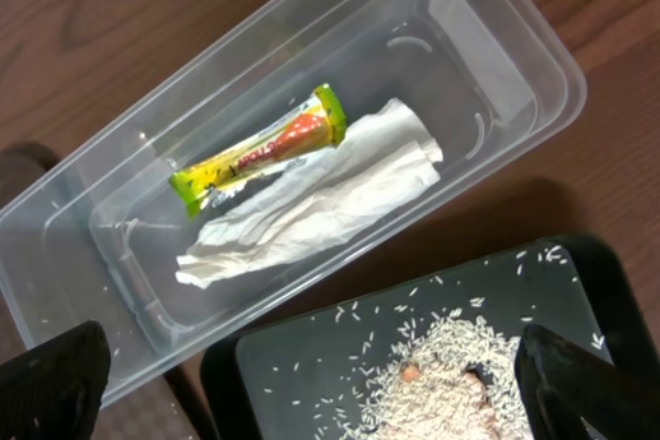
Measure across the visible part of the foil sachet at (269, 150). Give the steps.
True size: about 13.2 cm
Edge pixels: (184, 202), (341, 107)
Size in pixels = sqrt((341 - 184)^2 + (202 - 107)^2) = 184 px
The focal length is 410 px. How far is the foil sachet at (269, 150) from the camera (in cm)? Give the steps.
Depth = focal length * true size / size in pixels = 410 * 13.2 / 184 = 29.4 cm
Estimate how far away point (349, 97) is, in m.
0.30
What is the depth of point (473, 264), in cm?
28.2
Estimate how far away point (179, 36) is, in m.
0.34
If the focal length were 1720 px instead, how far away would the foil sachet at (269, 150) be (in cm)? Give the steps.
Depth = focal length * true size / size in pixels = 1720 * 13.2 / 184 = 123.4 cm
